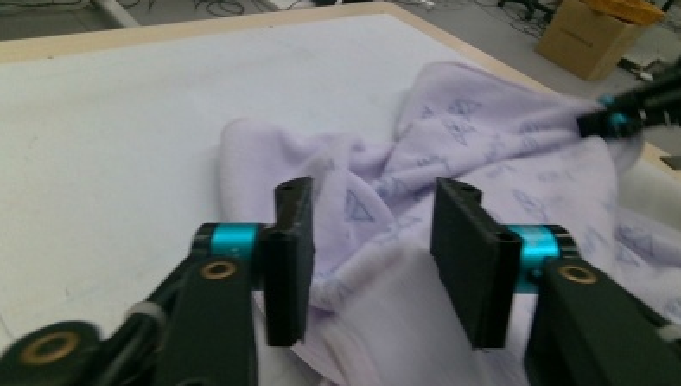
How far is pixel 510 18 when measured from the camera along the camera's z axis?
9.833ft

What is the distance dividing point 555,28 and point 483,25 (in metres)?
0.49

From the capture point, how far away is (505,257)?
73mm

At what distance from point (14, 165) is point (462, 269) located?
0.24m

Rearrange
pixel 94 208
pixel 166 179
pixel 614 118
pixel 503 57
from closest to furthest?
pixel 94 208
pixel 166 179
pixel 614 118
pixel 503 57

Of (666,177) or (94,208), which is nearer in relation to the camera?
(94,208)

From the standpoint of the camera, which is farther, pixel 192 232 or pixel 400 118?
pixel 400 118

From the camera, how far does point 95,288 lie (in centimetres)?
16.4

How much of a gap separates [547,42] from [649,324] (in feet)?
9.65

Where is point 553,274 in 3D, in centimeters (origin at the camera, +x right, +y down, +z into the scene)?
(4.0, 1.5, 7.0)

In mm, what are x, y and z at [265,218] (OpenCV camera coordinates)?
(-40, 14, 202)

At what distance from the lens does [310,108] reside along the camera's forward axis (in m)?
0.30

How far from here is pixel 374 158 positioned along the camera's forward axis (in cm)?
23.6

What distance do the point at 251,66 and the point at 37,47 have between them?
0.17m

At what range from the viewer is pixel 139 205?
200mm

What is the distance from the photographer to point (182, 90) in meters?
0.28

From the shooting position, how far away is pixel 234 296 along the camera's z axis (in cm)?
6.4

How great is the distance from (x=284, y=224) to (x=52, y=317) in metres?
0.14

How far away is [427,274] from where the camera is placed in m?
0.12

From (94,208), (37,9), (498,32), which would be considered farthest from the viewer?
(498,32)

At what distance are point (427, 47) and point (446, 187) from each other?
398mm

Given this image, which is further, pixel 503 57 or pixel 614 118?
pixel 503 57

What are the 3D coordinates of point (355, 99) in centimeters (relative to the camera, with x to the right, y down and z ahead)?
(1.3, -8.2, 32.7)
